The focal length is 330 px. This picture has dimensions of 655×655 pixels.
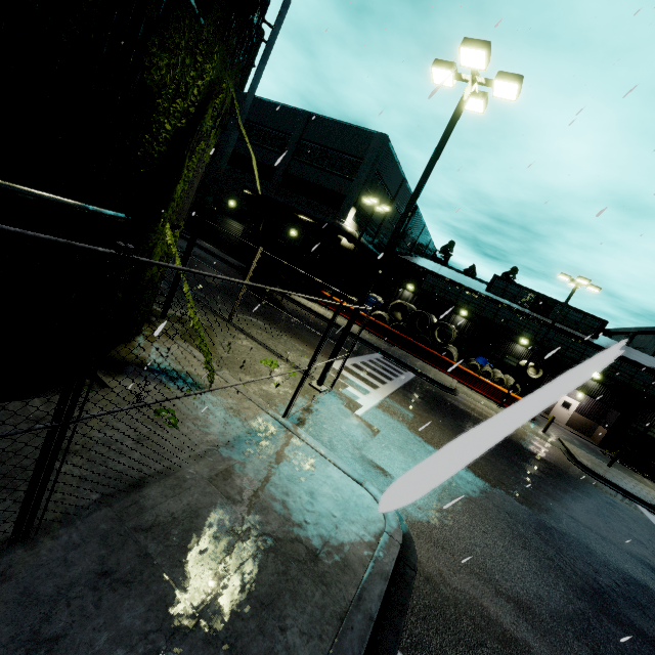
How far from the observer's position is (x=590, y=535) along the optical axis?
33.1 ft

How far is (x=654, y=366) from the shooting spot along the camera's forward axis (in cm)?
2866

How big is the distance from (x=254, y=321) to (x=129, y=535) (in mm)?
11372

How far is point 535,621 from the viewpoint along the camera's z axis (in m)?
5.62

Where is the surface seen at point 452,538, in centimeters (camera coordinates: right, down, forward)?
(257, 433, 671)

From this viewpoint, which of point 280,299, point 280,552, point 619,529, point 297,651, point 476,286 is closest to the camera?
point 297,651

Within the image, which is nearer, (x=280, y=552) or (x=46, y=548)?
(x=46, y=548)

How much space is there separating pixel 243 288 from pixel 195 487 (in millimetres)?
8825

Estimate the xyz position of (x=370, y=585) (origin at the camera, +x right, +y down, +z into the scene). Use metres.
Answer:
(0.58, 3.47, 4.40)

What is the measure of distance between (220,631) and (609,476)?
2315cm

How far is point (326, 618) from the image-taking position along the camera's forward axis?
148 inches

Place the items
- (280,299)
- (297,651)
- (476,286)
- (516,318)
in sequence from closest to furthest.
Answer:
1. (297,651)
2. (280,299)
3. (516,318)
4. (476,286)

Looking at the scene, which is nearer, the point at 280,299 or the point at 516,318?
the point at 280,299

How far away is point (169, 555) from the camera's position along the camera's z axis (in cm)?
360

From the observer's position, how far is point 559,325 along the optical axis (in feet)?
100

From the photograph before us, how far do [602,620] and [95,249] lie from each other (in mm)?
10414

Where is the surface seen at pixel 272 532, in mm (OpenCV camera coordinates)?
(-751, 2815, 4492)

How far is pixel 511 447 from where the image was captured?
15.3m

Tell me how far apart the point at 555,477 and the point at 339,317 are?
18144mm

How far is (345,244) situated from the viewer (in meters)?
30.6

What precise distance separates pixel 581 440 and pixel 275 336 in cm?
2822

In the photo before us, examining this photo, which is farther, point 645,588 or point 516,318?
point 516,318

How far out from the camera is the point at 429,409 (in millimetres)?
14875
